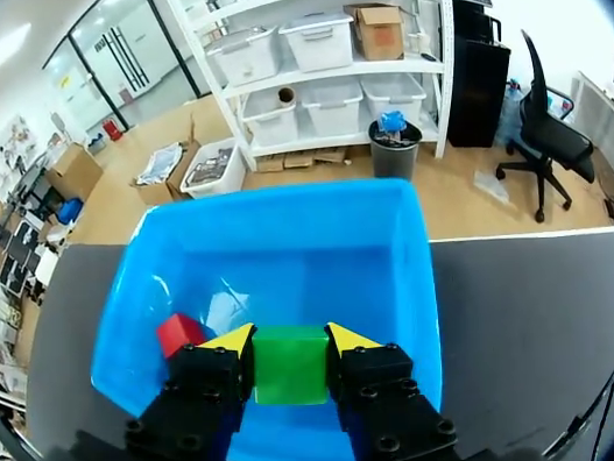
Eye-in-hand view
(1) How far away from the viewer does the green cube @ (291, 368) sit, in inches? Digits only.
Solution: 3.6
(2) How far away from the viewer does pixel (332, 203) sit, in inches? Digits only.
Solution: 6.4
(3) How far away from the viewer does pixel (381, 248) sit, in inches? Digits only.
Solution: 7.6
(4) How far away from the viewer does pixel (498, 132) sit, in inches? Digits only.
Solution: 43.7
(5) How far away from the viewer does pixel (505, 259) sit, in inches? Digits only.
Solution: 6.5
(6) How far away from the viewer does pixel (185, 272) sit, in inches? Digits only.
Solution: 8.8
